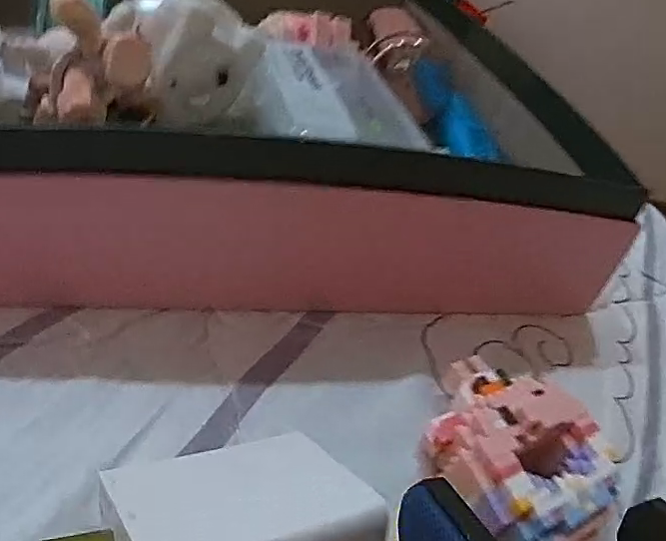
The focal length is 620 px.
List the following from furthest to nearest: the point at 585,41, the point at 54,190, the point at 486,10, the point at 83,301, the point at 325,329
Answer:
the point at 585,41 → the point at 486,10 → the point at 325,329 → the point at 83,301 → the point at 54,190

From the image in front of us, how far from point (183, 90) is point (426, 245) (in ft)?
0.364

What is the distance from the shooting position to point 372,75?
0.259 meters

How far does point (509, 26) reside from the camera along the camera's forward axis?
1.495 m

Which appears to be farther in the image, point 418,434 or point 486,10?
point 486,10

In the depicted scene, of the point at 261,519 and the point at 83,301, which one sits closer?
the point at 261,519

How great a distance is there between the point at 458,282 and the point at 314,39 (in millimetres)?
137

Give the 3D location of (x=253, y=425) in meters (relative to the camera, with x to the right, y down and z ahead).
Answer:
(-0.019, 0.039, 0.152)

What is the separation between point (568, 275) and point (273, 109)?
0.400ft

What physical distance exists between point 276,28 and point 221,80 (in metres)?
0.061

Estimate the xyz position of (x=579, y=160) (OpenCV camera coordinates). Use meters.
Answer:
(0.104, -0.045, 0.238)

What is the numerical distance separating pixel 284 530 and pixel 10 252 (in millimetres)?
100

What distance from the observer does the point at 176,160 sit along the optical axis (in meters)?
0.142

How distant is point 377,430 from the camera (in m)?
0.163

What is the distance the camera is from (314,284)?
18.2cm

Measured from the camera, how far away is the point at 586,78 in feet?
5.469

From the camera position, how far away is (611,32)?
1.580 m

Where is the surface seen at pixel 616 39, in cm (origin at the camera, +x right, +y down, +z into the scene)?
(88.7, -66.2, 160.2)

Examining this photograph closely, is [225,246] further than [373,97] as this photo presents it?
No

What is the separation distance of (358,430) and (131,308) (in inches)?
2.86

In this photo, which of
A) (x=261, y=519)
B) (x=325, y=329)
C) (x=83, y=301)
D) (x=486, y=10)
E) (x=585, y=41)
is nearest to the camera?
(x=261, y=519)

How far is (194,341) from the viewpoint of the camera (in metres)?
0.167

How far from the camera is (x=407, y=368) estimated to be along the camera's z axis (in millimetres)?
184
